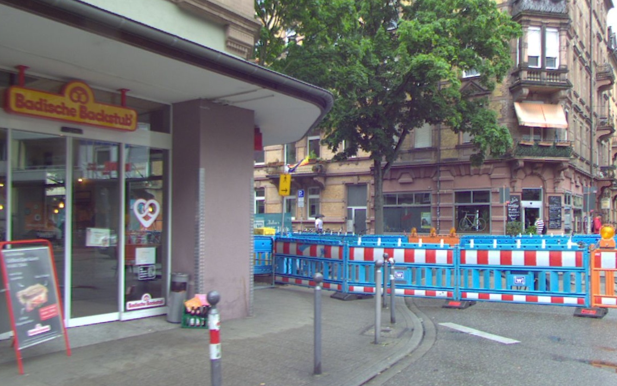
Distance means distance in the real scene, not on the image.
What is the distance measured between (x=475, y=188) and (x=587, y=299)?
19.8m

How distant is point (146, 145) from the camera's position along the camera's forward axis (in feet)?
24.3

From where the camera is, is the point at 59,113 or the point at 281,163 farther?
the point at 281,163

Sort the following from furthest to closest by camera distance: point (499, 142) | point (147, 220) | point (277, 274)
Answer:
1. point (499, 142)
2. point (277, 274)
3. point (147, 220)

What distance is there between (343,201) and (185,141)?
25.6 m

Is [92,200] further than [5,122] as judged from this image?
Yes

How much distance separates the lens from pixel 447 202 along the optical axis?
28.7 m

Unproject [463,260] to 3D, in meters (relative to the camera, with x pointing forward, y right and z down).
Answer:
(9.62, 2.79, 1.17)

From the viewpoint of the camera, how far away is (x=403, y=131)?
25.3 m

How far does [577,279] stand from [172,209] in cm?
1021

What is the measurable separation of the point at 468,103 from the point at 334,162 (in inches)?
439

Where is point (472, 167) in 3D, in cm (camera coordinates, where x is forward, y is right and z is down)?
(2796, 852, -126)

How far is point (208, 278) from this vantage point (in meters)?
7.30

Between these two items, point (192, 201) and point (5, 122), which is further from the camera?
point (192, 201)

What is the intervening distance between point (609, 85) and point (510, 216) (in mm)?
19009

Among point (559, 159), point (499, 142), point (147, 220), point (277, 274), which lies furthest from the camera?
point (559, 159)

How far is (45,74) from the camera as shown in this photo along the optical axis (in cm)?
629

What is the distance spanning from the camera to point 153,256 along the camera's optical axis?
7312 millimetres

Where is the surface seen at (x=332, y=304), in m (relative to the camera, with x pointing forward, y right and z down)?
(9.37, 0.42, 1.88)

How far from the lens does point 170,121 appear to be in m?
7.55

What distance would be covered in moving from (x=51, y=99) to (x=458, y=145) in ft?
81.2

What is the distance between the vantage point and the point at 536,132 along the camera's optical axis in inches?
1105

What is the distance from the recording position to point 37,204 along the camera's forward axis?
15.0 metres
